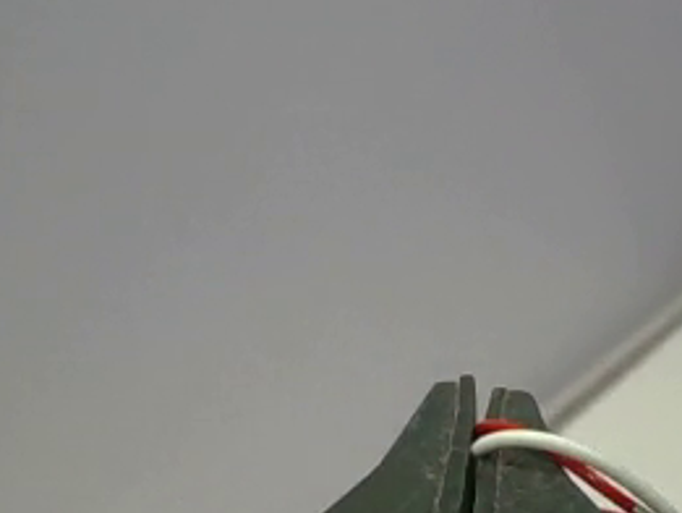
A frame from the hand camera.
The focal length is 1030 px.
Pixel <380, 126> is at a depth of 76.4 cm.
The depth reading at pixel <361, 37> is 73.9 cm.
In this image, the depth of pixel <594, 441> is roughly 81.6 cm.
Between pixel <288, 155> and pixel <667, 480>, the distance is 36.9 cm.
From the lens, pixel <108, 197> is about 65.3 cm away.
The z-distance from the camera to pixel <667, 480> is 74.5 cm.
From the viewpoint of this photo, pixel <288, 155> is 72.4 cm away.
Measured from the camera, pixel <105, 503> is 69.5 cm away.
